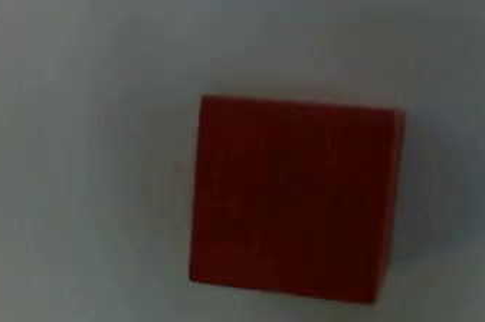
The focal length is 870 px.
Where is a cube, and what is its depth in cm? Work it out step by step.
Pixel: (297, 196)
Edge pixels: (285, 294), (303, 102)
Apparent span = sqrt((303 - 285)**2 + (294 - 102)**2) = 193 px
True span ~ 4.9 cm
Depth = focal length * true span / apparent span = 870 * 4.9 / 193 = 22.1 cm
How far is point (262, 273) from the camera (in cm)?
22.5
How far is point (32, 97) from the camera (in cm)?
28.7
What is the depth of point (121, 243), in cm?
28.4
